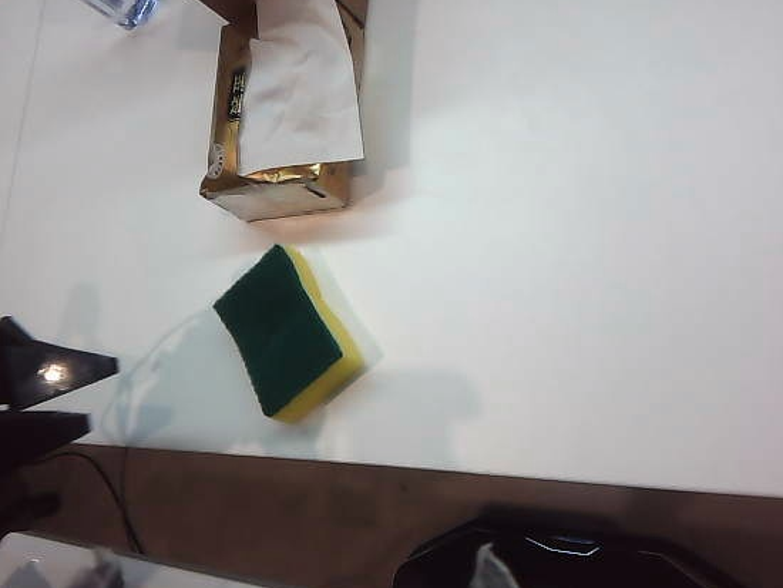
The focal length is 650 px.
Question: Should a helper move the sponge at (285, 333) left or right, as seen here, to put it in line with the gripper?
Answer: Right.

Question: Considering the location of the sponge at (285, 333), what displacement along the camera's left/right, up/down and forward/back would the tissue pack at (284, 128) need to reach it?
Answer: Right: 0.1 centimeters, down: 13.6 centimeters and forward: 0.0 centimeters.

